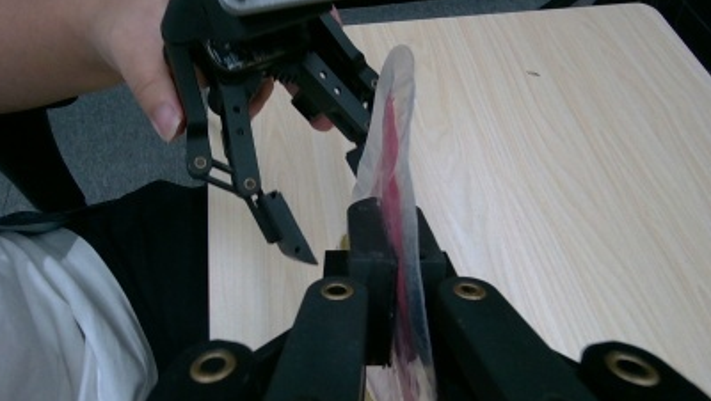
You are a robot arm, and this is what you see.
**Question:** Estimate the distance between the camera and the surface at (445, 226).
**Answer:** Roughly 36.3 cm.

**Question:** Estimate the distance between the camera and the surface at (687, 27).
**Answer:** Roughly 122.4 cm.

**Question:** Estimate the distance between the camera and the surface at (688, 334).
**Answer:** Roughly 32.8 cm.

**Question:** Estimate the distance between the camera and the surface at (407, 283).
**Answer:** Roughly 7.8 cm.

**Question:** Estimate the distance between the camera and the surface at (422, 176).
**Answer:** Roughly 38.7 cm.

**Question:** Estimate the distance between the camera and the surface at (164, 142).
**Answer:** Roughly 110.5 cm.

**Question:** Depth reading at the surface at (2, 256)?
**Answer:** Roughly 30.4 cm.

